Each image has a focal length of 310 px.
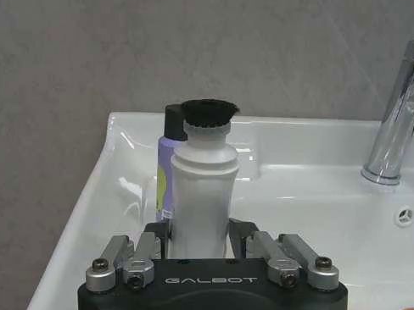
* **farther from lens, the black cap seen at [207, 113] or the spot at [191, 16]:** The spot at [191, 16].
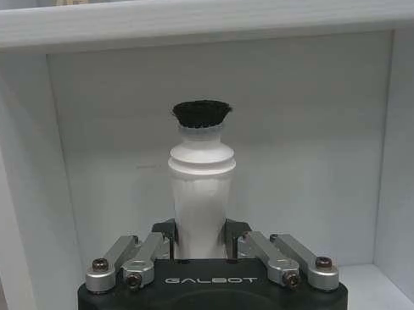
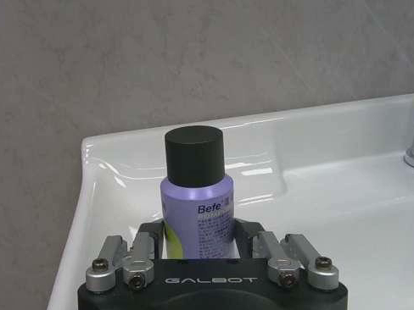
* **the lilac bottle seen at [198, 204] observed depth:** 161 mm.
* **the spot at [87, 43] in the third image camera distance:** 259 mm.
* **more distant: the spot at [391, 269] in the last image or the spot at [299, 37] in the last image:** The spot at [299, 37] in the last image.
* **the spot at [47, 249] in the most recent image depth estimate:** 331 mm.
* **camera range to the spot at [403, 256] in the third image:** 277 mm.
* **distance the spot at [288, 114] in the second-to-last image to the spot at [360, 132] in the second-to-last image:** 68 mm.
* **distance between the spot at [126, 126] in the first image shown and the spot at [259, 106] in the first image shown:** 190 mm.
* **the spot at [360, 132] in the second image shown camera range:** 278 mm.
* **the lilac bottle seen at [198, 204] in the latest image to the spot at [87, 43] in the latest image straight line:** 189 mm.
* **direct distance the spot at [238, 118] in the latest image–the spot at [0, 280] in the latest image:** 353 mm.
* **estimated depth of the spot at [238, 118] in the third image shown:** 331 mm.
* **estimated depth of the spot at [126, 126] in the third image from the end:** 401 mm.
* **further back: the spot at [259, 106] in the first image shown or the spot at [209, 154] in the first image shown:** The spot at [259, 106] in the first image shown.
